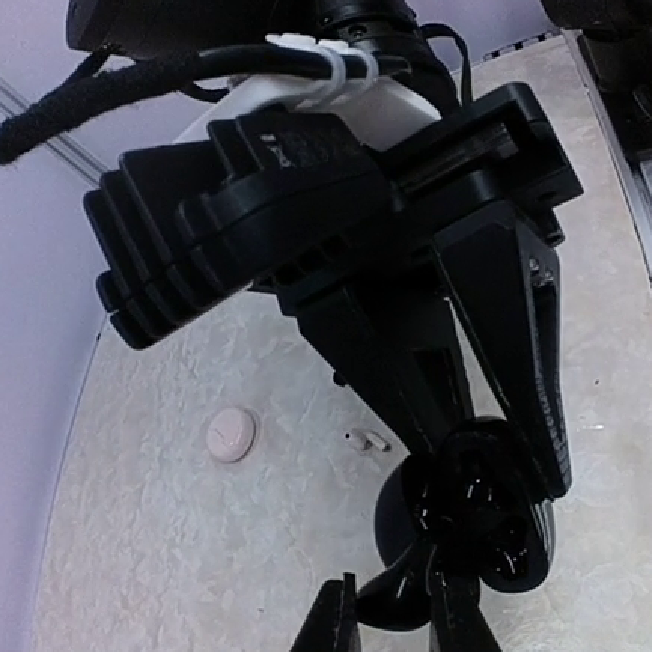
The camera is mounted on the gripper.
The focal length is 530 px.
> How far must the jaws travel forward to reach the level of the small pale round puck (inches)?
I'd say 11.6 inches.
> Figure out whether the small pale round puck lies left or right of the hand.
Left for the small pale round puck.
